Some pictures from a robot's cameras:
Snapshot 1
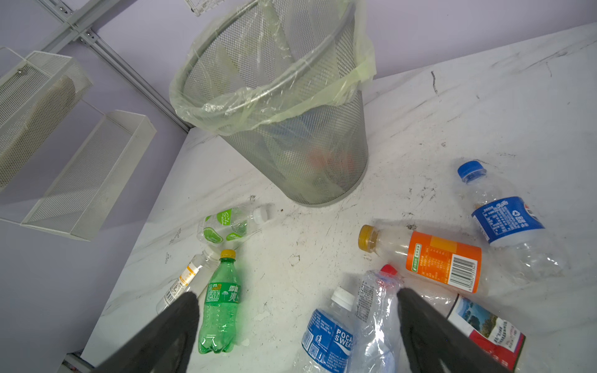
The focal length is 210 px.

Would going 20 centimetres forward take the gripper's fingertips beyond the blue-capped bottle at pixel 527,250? Yep.
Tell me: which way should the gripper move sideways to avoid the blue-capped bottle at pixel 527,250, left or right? Left.
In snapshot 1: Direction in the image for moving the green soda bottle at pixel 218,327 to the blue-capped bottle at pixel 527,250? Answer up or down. Up.
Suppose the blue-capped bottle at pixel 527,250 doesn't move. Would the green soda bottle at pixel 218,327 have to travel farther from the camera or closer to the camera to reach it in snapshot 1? Closer.
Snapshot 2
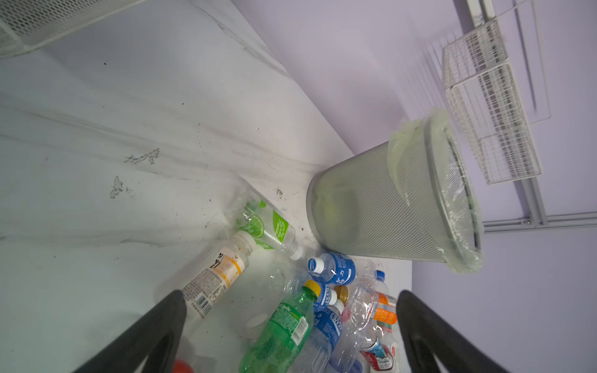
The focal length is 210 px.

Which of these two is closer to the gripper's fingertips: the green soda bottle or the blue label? The green soda bottle.
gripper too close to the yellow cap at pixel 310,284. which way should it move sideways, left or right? Left.
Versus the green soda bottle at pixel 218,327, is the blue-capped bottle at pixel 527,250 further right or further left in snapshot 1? Right.
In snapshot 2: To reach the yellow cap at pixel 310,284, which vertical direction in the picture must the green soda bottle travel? Up.
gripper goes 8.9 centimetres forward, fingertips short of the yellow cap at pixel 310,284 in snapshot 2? Yep.
